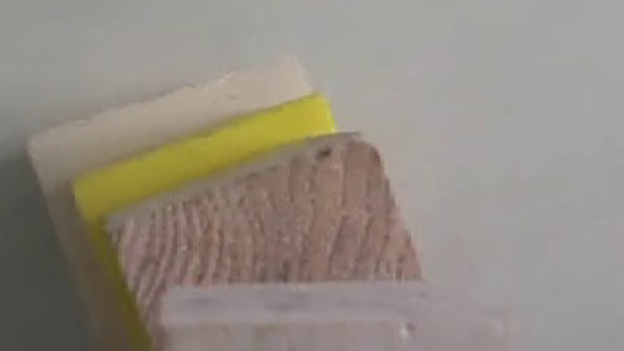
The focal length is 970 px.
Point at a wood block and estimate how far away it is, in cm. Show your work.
Position in the image: (302, 215)
Edges: (117, 253), (396, 203)
Size in pixels = sqrt((396 - 117)^2 + (253 - 203)^2) = 283 px
Physical size: about 4.9 cm
Depth = focal length * physical size / size in pixels = 970 * 4.9 / 283 = 16.8 cm
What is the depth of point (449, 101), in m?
0.37
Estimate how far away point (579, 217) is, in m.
0.38
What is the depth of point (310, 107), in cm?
21.8
